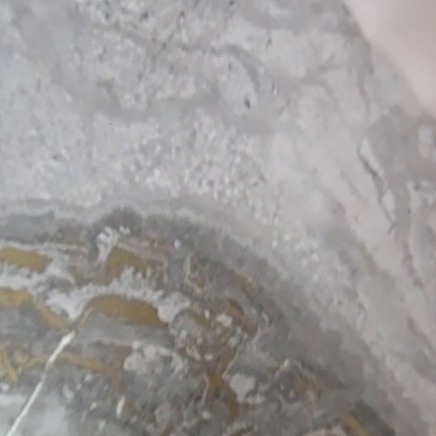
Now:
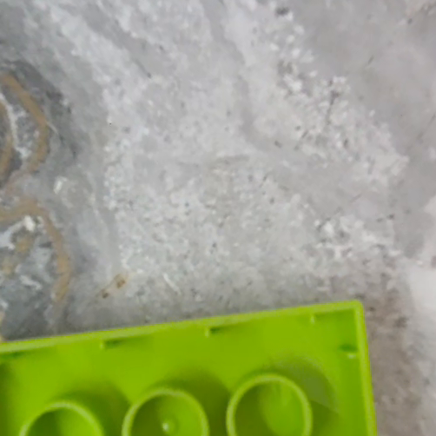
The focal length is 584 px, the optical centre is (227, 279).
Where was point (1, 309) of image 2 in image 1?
out of view
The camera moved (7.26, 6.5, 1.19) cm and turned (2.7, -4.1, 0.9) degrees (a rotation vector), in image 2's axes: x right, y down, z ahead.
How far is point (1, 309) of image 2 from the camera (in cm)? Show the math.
In image 1: out of view, so can't triangulate
Depth ≈ 10.2 cm
